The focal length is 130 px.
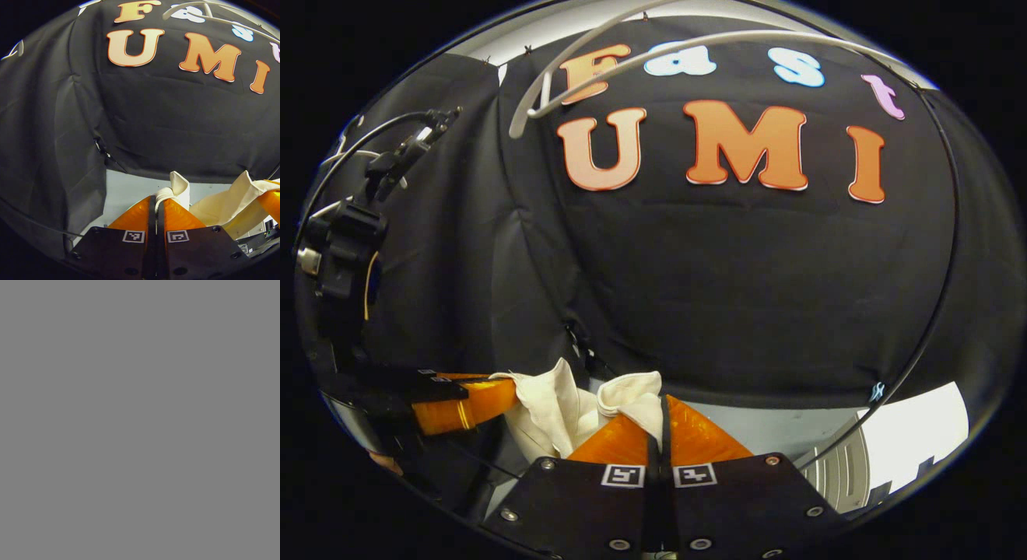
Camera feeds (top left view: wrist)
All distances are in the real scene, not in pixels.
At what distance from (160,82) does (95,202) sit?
3.417ft

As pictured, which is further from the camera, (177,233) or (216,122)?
(216,122)

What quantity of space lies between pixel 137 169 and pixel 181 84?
32.47 inches

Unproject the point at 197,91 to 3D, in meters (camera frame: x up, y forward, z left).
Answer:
(0.313, 0.600, -0.315)

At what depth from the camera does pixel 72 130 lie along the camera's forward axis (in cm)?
69.9

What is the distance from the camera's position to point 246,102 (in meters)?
0.58

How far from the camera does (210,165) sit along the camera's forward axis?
0.96 metres

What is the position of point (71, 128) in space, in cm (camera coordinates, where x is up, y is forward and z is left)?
(8.1, 68.9, 43.1)

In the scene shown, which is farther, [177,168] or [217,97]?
[177,168]

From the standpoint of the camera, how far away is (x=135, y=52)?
0.51 m

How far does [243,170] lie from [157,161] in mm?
984

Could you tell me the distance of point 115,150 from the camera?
3.121 ft

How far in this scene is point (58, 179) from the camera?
58.4cm

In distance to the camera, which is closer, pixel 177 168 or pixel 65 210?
pixel 65 210

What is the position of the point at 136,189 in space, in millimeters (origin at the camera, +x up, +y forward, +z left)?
(-489, 1017, 43)

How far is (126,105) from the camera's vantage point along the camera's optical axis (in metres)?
0.71

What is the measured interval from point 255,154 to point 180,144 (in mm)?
876

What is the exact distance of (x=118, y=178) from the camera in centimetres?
107.7

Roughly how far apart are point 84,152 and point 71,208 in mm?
461

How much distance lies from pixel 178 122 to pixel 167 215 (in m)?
0.71

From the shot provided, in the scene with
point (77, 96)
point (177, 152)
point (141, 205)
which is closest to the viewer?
point (141, 205)

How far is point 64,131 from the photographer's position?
65.0 centimetres

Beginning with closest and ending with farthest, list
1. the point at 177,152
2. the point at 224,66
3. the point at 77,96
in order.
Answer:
the point at 224,66 < the point at 77,96 < the point at 177,152
